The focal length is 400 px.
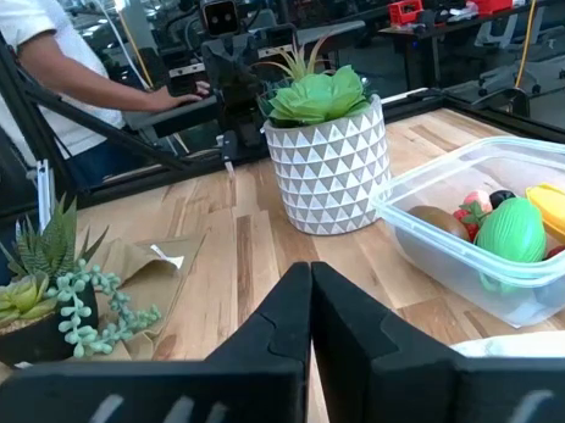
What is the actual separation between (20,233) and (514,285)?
394 millimetres

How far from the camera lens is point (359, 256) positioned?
1.290 feet

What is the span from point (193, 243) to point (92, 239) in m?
0.197

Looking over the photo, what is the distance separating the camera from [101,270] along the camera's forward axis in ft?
1.578

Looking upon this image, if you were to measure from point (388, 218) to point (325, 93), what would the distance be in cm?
15.1

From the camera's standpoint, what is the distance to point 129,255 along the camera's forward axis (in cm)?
48.5

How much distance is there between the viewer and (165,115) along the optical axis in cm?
107.1

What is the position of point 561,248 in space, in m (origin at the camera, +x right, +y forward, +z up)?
(0.225, 0.320, -0.029)

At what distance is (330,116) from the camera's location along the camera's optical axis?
38.8 centimetres

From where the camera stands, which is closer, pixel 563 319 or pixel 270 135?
pixel 563 319

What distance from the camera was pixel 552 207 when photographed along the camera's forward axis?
0.327 meters

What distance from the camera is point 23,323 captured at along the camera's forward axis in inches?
12.45

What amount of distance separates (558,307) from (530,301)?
0.120 ft

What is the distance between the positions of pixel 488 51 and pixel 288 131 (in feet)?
12.599

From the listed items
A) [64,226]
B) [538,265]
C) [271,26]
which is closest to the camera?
[538,265]

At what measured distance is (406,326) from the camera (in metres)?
0.069

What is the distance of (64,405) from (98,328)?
1.213 ft

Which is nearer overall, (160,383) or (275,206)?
(160,383)

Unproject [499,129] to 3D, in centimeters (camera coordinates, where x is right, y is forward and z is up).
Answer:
(31.7, 58.0, 12.0)

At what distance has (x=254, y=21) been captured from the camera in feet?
1.750

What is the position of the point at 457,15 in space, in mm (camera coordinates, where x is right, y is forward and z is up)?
(996, 2260, 1124)

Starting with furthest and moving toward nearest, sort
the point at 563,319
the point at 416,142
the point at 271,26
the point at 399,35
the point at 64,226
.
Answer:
1. the point at 399,35
2. the point at 416,142
3. the point at 271,26
4. the point at 64,226
5. the point at 563,319

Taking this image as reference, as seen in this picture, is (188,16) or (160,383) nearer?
(160,383)
